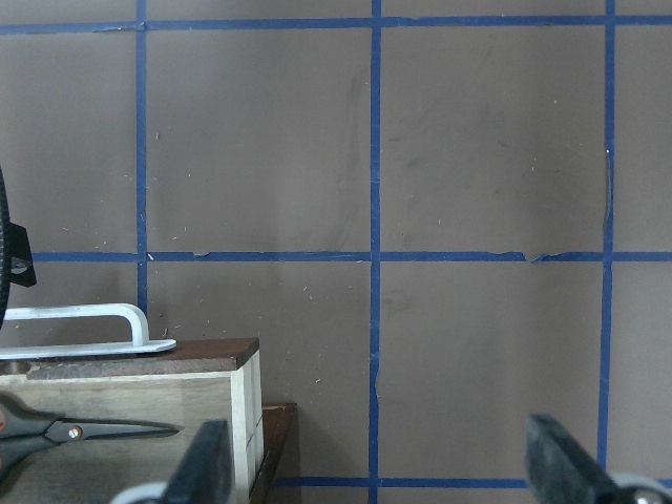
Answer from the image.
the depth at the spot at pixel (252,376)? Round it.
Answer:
around 0.36 meters
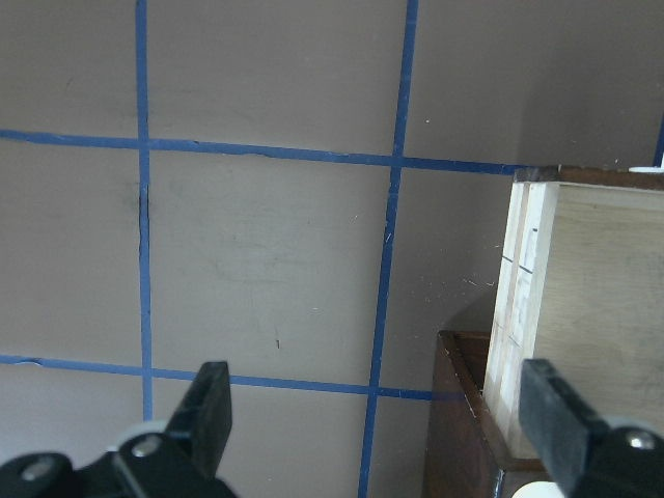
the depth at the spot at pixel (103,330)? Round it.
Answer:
around 0.50 meters
